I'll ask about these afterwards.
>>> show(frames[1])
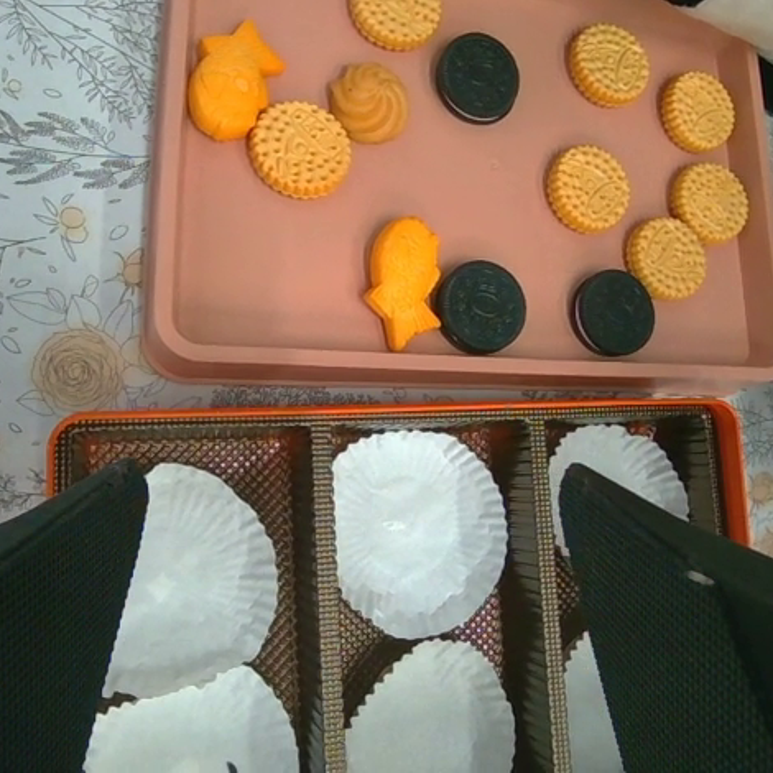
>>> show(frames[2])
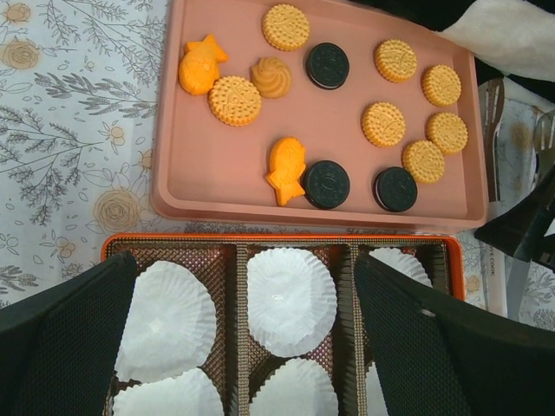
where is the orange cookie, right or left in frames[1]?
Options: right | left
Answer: right
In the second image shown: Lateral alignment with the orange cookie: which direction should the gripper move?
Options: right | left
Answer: right
